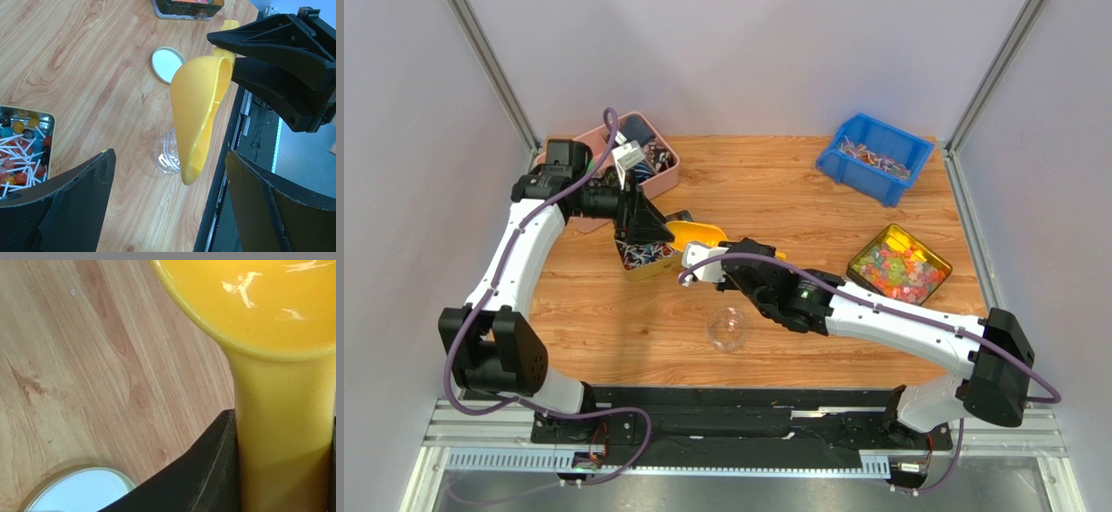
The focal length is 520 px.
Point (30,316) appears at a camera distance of 31.2 centimeters.
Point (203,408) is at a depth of 39.9 centimeters.
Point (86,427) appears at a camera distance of 34.5 centimeters.
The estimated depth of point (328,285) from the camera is 9.8 centimeters.
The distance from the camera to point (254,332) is 10.0 centimeters.
